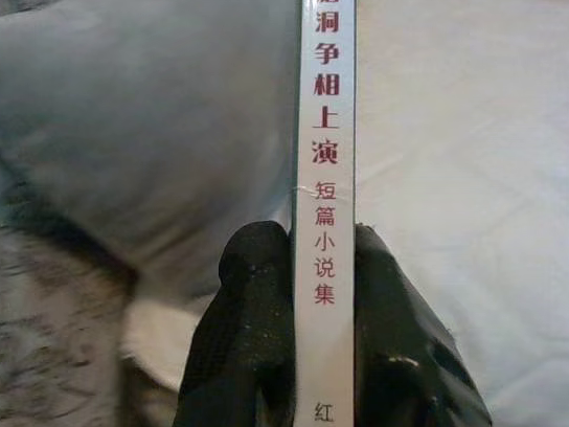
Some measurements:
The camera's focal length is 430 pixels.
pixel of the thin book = (325, 116)
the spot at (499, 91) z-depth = 50cm.
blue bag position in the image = Not in this picture.
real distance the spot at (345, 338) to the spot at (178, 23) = 31cm.
